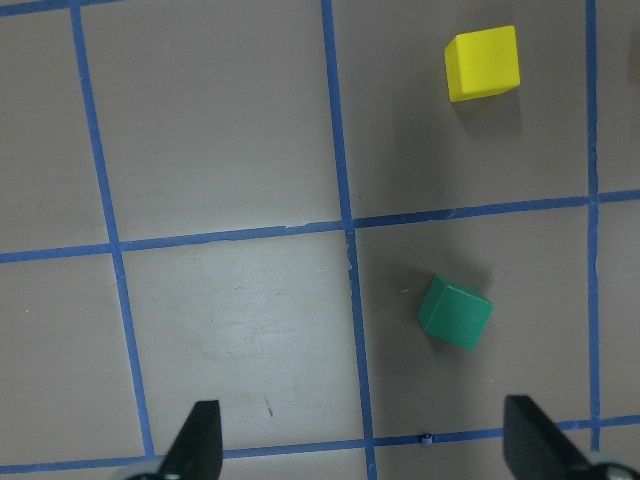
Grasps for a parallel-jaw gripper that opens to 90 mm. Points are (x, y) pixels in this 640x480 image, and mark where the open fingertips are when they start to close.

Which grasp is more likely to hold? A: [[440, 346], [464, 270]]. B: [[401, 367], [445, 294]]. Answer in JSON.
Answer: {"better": "A", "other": "finger_hits_object"}

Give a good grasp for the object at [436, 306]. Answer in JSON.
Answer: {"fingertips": [[413, 286], [489, 329]]}

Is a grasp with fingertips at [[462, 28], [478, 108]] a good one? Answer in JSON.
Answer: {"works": true}

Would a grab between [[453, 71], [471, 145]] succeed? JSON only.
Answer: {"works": false, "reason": "finger_hits_object"}

